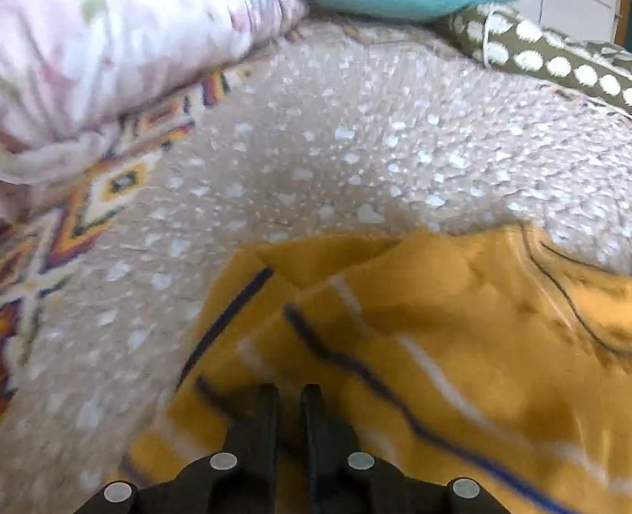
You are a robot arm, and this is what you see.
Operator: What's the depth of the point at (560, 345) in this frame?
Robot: 124 mm
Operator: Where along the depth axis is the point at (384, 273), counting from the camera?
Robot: 138 mm
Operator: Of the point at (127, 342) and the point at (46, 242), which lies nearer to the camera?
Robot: the point at (127, 342)
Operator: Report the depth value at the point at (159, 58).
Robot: 302 mm
